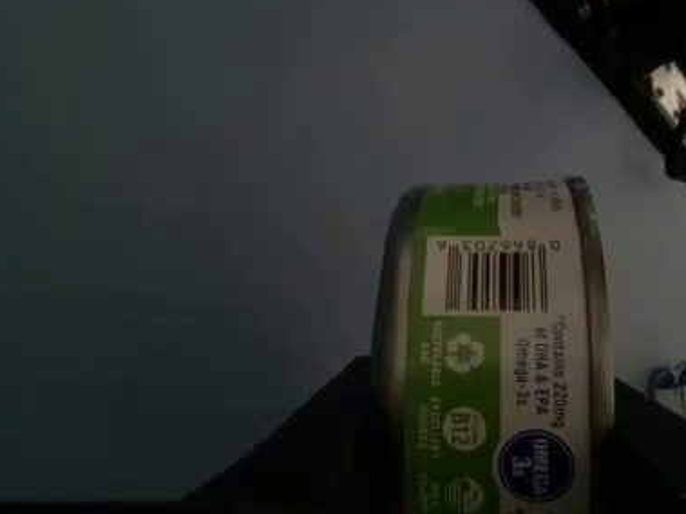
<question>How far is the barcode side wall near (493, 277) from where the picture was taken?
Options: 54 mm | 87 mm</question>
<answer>87 mm</answer>
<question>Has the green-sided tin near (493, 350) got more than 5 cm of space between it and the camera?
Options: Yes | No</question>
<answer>Yes</answer>
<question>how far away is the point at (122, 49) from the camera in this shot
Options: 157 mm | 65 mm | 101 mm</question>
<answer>157 mm</answer>
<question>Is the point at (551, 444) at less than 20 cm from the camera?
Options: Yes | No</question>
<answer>Yes</answer>
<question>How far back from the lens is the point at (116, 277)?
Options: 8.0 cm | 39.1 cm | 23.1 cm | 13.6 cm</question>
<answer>13.6 cm</answer>
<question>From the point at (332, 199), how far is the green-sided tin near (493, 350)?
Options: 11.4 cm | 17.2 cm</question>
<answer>11.4 cm</answer>
